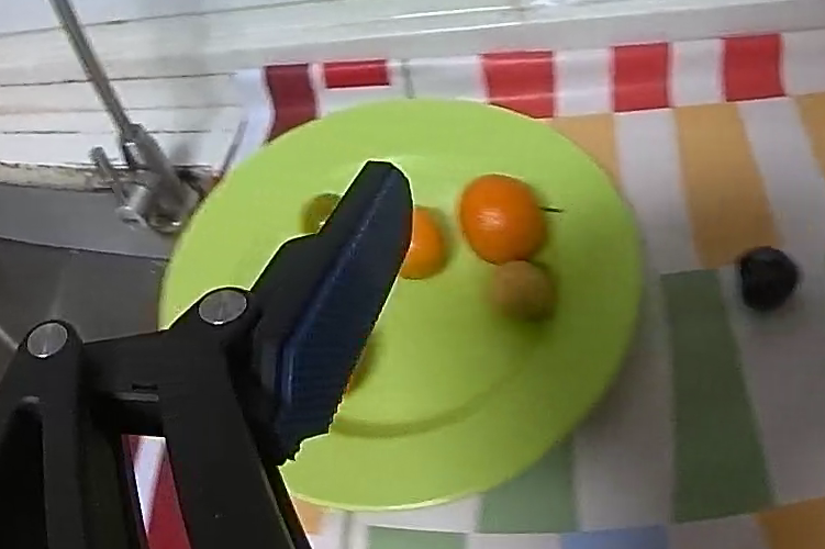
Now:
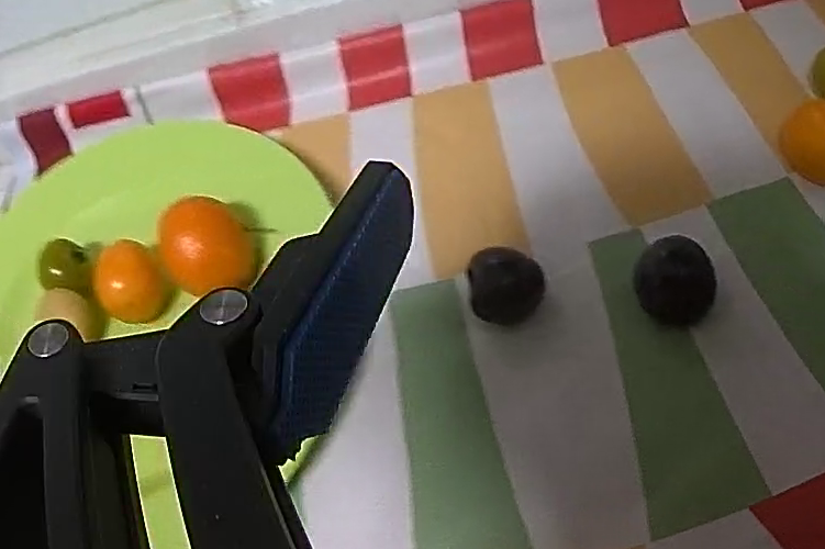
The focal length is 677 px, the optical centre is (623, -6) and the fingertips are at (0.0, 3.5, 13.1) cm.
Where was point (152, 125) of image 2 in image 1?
[411, 98]
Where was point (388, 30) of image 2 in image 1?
[655, 45]
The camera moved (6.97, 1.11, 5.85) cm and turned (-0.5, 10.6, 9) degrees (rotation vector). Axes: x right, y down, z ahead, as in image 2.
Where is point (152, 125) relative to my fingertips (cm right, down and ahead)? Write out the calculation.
Match in image 1: (411, 98)
Lens distortion: too large to triangulate
Depth ≈ 26.7 cm
Right of the camera ≈ -23.0 cm
Down from the camera ≈ 6.4 cm
Offset = (right, down, depth) − fingertips = (-23.0, 6.4, 26.7) − (0.0, 3.5, 13.1) = (-23.0, 2.9, 13.6) cm
Between the fingers? no
